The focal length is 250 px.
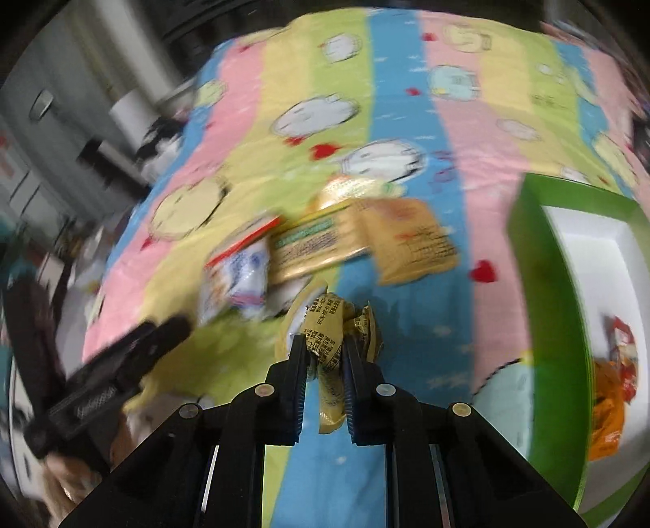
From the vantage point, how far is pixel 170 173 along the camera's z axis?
1.375ft

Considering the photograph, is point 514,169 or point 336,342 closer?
point 336,342

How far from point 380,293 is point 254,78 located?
0.560 meters

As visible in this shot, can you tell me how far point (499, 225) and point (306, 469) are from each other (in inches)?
10.81

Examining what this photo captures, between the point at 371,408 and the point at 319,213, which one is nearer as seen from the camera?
the point at 371,408

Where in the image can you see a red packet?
(621, 341)

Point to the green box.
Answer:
(540, 293)

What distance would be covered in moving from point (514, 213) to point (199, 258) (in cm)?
34.1

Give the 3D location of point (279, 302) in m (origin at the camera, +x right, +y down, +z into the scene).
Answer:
(-0.039, 0.022, 0.221)

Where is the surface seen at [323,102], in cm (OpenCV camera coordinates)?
(0.1, -35.5, 41.9)

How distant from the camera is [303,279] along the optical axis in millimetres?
226

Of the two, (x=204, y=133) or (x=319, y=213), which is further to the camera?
(x=204, y=133)

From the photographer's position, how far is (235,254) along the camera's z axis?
0.199m

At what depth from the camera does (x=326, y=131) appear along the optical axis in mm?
359

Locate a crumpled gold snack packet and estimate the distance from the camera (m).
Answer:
(331,337), 0.112 m

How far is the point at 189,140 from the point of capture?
453 millimetres

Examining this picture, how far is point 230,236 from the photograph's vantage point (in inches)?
9.48

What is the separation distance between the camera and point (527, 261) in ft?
0.504

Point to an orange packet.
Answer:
[607, 414]

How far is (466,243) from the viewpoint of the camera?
0.204 meters

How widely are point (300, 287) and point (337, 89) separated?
446 millimetres
